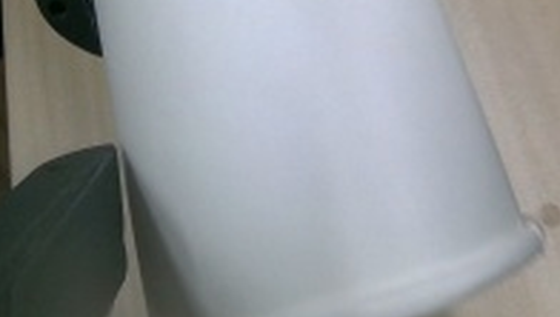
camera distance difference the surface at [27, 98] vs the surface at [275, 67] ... 116 mm
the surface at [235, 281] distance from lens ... 85 mm
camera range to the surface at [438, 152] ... 87 mm
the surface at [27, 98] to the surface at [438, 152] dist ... 156 mm
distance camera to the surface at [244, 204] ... 85 mm
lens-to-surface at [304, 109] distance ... 85 mm
